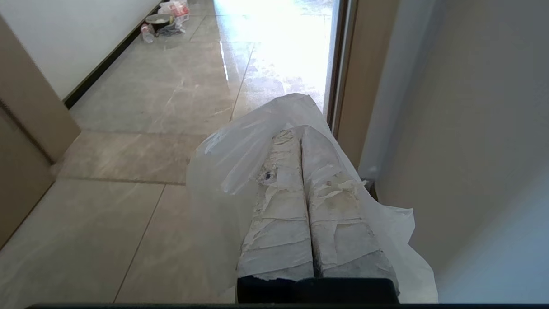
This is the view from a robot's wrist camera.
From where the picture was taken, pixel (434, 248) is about fifty-one centimetres away.
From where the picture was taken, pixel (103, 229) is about eighty-nine centimetres away.
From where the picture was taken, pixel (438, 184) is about fifty centimetres away.
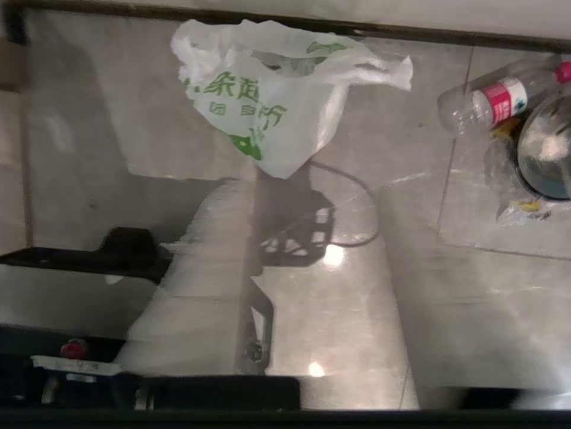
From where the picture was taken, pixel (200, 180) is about seventy-four centimetres away.
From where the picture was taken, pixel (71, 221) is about seventy-eight centimetres away.
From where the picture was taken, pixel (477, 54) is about sixty-seven centimetres away.
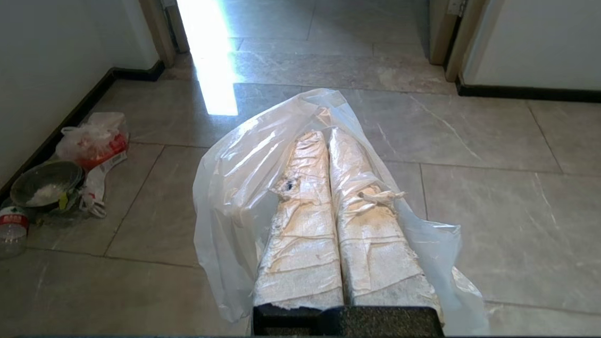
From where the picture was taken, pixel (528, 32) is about one hundred nine centimetres away.
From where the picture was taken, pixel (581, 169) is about one hundred three centimetres away.
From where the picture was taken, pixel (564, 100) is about one hundred twenty-five centimetres away.
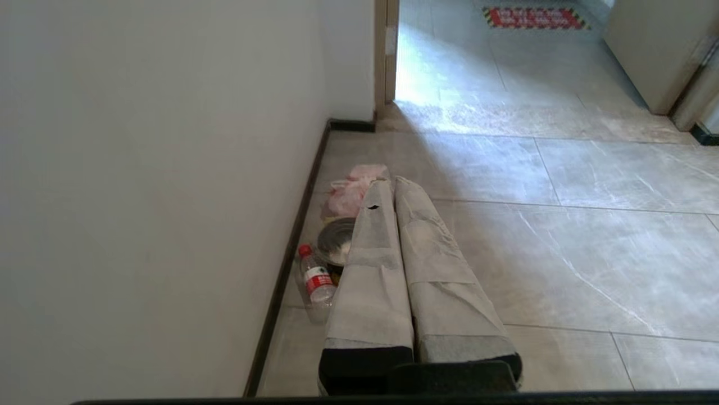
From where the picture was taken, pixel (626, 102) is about one hundred fifty-six centimetres away.
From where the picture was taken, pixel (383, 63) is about one hundred thirty-eight centimetres away.
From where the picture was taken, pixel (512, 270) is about ninety-six centimetres away.
